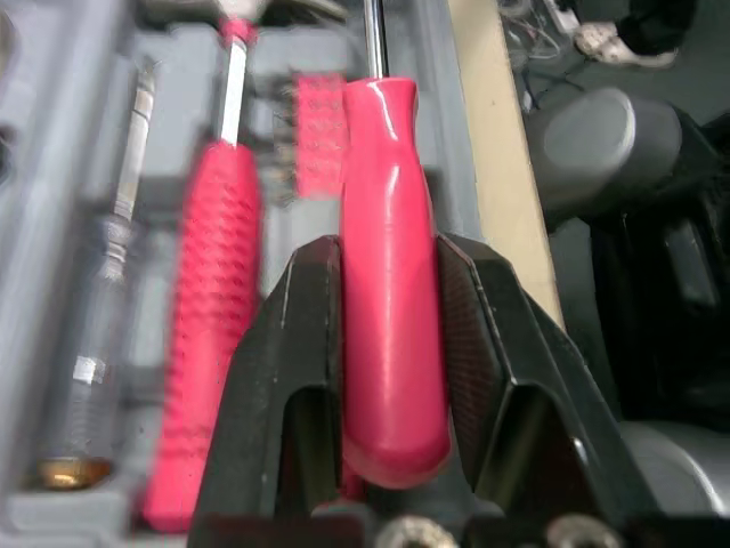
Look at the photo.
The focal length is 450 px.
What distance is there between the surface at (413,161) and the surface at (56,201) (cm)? 9.4 cm
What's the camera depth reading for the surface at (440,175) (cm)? 13.1 cm
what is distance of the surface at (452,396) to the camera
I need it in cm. 7.8 cm
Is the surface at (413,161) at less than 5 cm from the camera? no
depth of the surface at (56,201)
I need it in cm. 11.7 cm
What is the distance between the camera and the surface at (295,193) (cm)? 12.9 cm
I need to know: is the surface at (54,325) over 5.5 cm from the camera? yes
